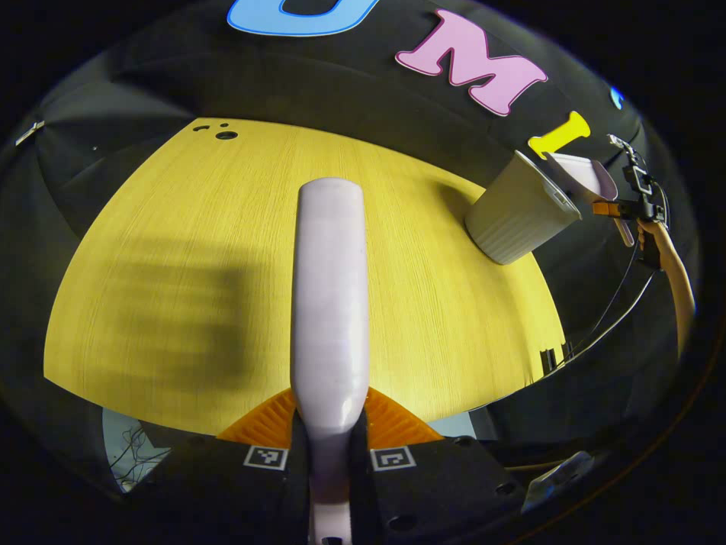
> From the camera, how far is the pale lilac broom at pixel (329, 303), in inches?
The camera is 4.3 inches from the pale lilac broom at pixel (329, 303).
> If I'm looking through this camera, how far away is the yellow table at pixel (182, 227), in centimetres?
Around 27.0 centimetres.
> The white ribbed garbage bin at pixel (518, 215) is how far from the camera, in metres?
It's about 0.397 metres away.
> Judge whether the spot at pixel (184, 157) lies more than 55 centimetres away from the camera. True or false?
False
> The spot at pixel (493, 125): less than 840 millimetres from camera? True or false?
True
